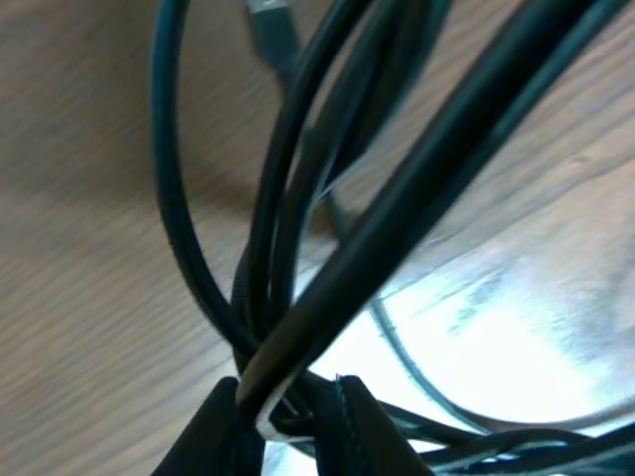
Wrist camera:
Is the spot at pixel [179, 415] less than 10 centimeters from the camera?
No
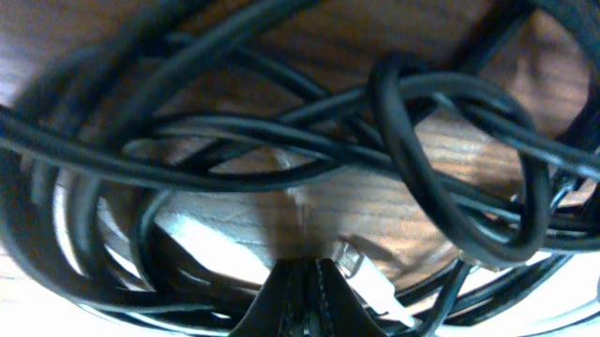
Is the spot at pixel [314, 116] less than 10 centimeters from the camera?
Yes
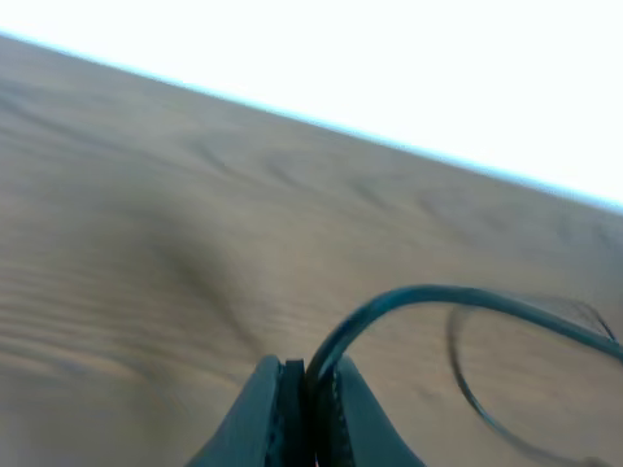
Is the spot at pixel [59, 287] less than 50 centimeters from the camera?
Yes
